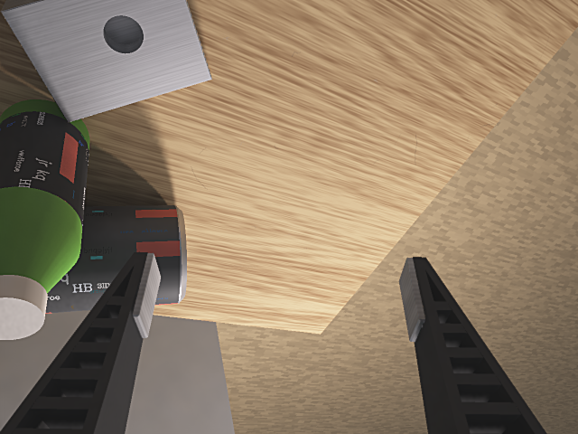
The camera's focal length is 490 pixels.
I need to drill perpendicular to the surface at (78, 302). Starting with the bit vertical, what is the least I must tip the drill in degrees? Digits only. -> 8
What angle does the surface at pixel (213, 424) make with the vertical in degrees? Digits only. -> 0
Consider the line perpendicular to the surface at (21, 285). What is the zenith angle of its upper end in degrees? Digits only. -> 90
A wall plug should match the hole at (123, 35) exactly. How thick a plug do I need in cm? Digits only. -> 2.1
